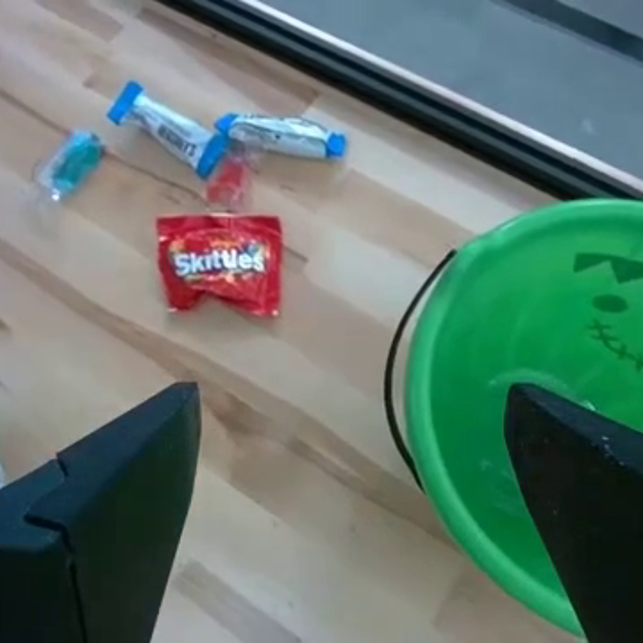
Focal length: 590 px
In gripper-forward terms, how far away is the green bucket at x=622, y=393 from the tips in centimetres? 19.2 cm ahead.
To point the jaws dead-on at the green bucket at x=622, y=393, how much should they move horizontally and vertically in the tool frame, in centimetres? Go 16.1 cm right and 9.7 cm down.
